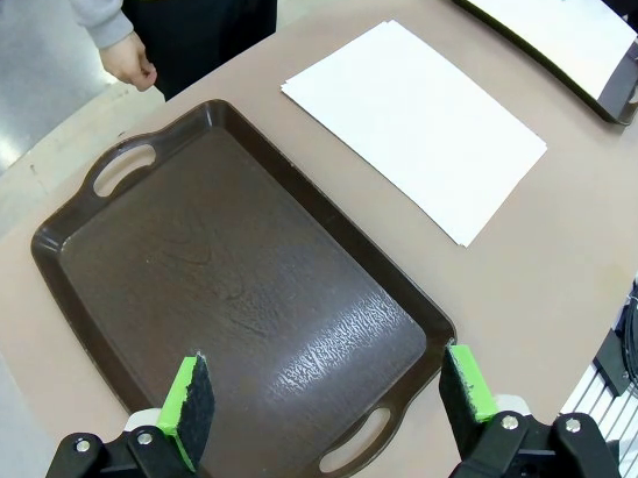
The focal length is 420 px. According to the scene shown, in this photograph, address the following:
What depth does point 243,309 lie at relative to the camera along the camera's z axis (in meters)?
0.41

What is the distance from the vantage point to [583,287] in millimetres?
441

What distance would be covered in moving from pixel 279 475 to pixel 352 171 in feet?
1.09

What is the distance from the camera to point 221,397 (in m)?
0.38

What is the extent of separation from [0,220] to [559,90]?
1.81 m

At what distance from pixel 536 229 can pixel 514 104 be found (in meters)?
0.19

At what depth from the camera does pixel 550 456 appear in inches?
3.24

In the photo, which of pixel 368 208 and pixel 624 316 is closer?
pixel 368 208

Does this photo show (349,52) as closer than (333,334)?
No

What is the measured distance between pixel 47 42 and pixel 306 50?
1.90 m

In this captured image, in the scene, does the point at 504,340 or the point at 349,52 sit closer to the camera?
the point at 504,340

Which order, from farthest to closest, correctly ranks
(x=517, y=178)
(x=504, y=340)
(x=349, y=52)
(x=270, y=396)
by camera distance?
(x=349, y=52) → (x=517, y=178) → (x=504, y=340) → (x=270, y=396)

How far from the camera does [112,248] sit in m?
0.42

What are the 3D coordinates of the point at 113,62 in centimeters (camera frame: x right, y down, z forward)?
(-32.4, -27.9, 57.0)

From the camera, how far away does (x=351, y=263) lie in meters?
0.43

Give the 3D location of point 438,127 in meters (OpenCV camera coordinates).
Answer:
(0.152, -0.141, 0.507)

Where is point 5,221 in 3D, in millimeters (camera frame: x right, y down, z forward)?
(-1226, -63, 1323)

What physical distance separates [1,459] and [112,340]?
1.32 m

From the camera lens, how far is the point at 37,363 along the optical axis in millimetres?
373

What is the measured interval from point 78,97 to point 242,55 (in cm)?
141.2

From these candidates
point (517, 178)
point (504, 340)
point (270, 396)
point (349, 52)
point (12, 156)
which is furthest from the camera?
point (12, 156)

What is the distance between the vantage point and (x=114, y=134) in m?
1.47

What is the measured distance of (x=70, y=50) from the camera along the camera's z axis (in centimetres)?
163.2
